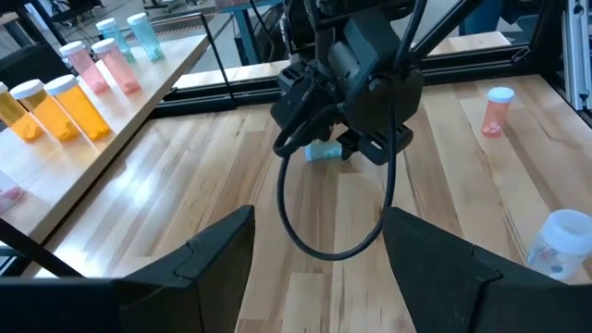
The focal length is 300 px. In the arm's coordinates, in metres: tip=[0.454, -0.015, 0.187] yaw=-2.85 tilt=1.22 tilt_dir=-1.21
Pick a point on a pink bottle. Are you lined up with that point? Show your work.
Pink bottle: at (72, 51)
Going straight down, the gripper lands: below the image
Error right in the image ≈ -0.298 m
Error up in the image ≈ 0.312 m
Image right, in the arm's axes = (cos(yaw), sin(yaw)) = (cos(-2.85), sin(-2.85)) = (-0.958, -0.287)
Image up, in the arm's axes = (-sin(yaw), cos(yaw)) = (0.287, -0.958)
Move = error right * image right + error up * image up = -0.298 * (-0.958, -0.287) + 0.312 * (0.287, -0.958) = (0.375, -0.213) m
New position = tip + move = (0.454, -0.015) + (0.375, -0.213) = (0.829, -0.228) m
Distance to move = sqrt(0.375^2 + (-0.213)^2) = 0.431 m
Lined up (within 0.02 m)? 0.431 >= 0.02, so no
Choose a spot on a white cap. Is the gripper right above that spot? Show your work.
White cap: at (31, 87)
Going straight down, the gripper lands: below the image
Error right in the image ≈ -0.269 m
Error up in the image ≈ 0.199 m
Image right, in the arm's axes = (cos(yaw), sin(yaw)) = (cos(-2.85), sin(-2.85)) = (-0.958, -0.287)
Image up, in the arm's axes = (-sin(yaw), cos(yaw)) = (0.287, -0.958)
Move = error right * image right + error up * image up = -0.269 * (-0.958, -0.287) + 0.199 * (0.287, -0.958) = (0.315, -0.113) m
New position = tip + move = (0.454, -0.015) + (0.315, -0.113) = (0.769, -0.128) m
Distance to move = sqrt(0.315^2 + (-0.113)^2) = 0.335 m
Lined up (within 0.02 m)? 0.335 >= 0.02, so no
